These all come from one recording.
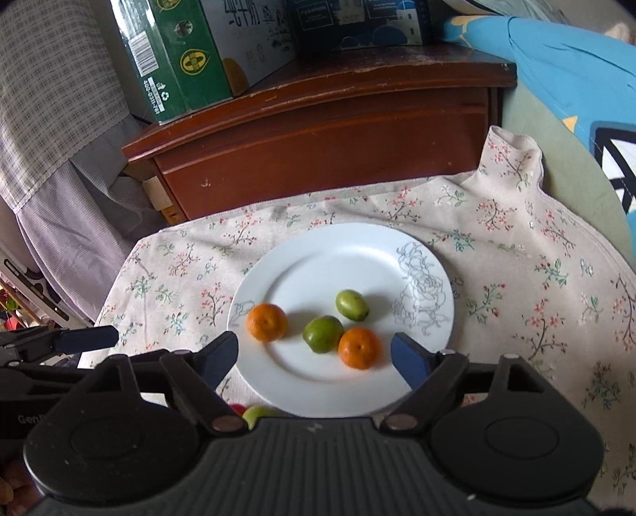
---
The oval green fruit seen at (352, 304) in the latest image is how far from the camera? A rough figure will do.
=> 24 cm
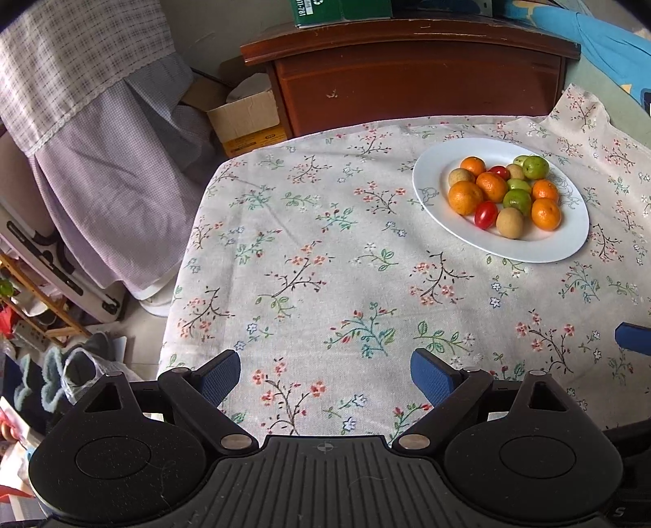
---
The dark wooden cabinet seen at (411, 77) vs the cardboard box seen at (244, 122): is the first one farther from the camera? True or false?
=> false
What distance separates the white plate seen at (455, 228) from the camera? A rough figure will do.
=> 25 cm
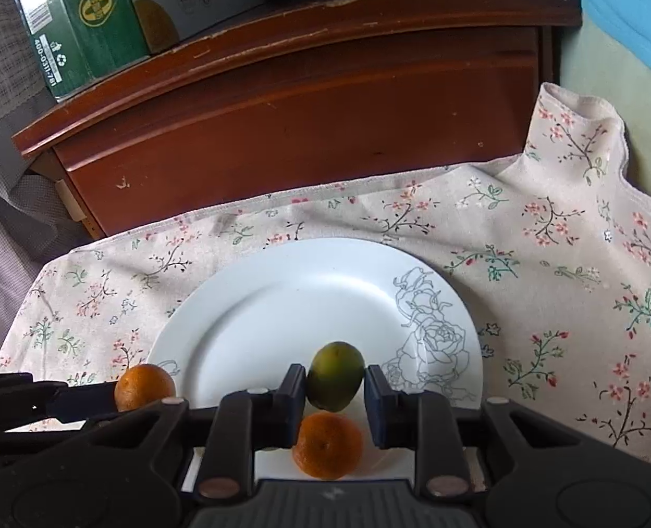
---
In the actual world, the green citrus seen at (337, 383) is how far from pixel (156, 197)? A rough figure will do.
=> 28 cm
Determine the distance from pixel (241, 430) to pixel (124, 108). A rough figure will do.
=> 28 cm
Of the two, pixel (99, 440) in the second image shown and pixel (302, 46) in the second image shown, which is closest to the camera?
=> pixel (99, 440) in the second image shown
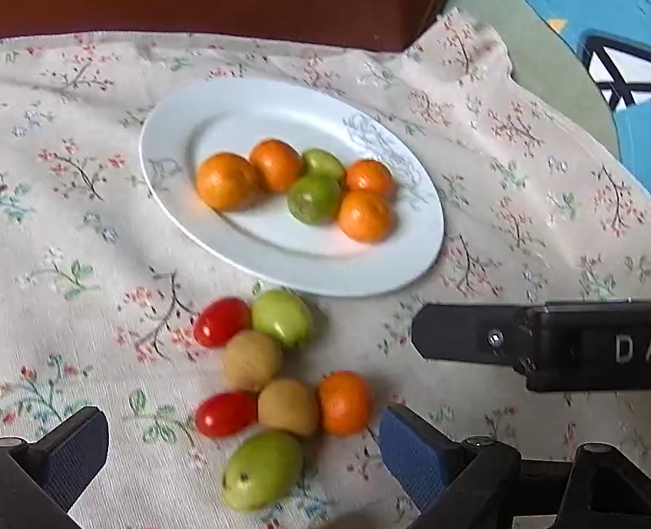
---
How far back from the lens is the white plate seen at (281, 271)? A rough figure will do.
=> 28 cm
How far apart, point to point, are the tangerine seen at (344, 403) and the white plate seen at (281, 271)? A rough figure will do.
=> 8 cm
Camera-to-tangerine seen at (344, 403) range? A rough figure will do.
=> 22 cm
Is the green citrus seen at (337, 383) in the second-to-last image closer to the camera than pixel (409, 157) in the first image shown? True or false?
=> true
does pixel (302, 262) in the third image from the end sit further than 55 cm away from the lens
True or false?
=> false
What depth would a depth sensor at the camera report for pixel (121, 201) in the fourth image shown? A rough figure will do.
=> 28 cm
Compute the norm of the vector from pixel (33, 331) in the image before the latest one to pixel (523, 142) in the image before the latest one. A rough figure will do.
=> 50 cm
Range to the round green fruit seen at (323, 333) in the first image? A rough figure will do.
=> 22 cm
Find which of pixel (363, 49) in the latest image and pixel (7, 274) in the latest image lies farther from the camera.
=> pixel (363, 49) in the latest image
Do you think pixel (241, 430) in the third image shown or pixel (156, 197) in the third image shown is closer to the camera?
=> pixel (241, 430) in the third image shown
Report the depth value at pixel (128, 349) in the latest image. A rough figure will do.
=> 23 cm
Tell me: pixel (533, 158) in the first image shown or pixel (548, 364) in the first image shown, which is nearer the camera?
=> pixel (548, 364) in the first image shown
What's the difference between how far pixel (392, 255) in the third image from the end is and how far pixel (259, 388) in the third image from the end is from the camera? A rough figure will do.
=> 5 cm
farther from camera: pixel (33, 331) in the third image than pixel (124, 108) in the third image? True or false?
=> true
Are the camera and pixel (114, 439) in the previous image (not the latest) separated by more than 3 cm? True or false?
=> true
